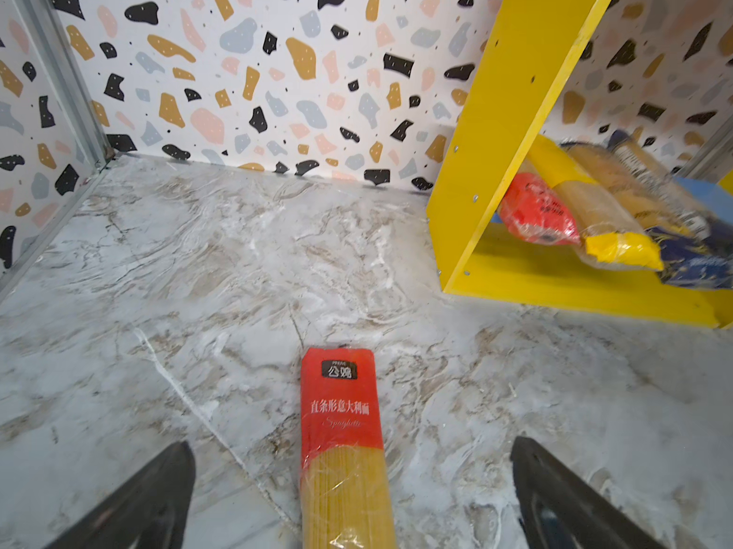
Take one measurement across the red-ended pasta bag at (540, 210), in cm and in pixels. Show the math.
Real span ≈ 6.3 cm
Edge pixels: (512, 234), (557, 197)
Span in pixels = √((557 − 512)² + (234 − 197)²) = 58 px
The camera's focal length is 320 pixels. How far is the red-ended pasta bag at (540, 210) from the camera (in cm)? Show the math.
Distance = focal length × real span / span in pixels = 320 × 6.3 / 58 = 34.8 cm
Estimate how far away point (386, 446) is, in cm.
33.5
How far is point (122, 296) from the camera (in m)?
0.40
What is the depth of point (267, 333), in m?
0.40
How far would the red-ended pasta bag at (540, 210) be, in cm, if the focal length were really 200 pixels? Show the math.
Distance = focal length × real span / span in pixels = 200 × 6.3 / 58 = 21.7 cm
